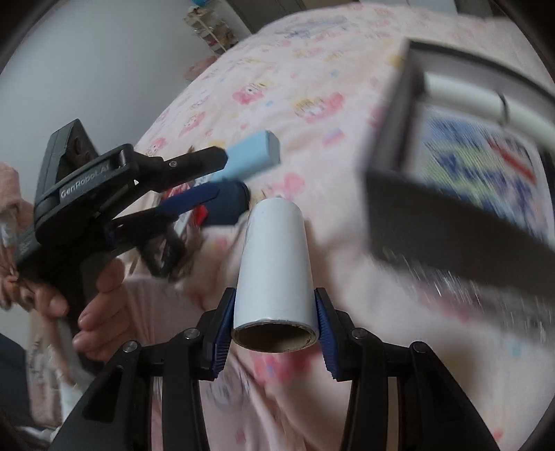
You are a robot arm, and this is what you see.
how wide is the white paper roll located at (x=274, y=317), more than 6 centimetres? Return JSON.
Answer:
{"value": false}
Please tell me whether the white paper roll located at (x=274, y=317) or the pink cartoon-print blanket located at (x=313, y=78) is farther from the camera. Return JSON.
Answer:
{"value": "pink cartoon-print blanket"}
